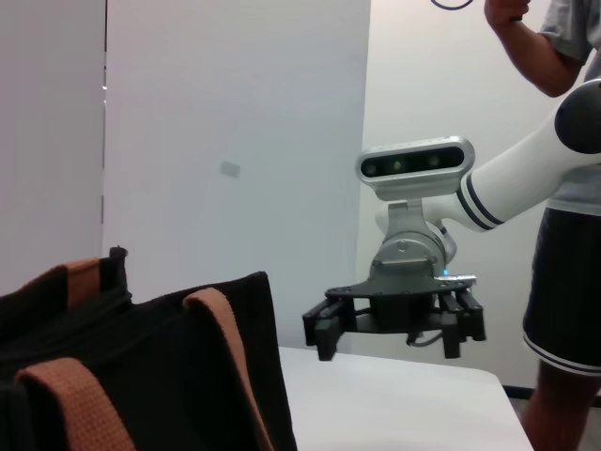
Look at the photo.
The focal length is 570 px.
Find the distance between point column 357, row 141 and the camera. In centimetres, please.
101.0 centimetres
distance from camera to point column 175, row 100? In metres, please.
1.028 metres
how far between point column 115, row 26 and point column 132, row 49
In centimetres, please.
4.6 centimetres
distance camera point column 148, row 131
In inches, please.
40.9 inches
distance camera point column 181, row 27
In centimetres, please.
100.5 centimetres
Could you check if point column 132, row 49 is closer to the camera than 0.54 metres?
no
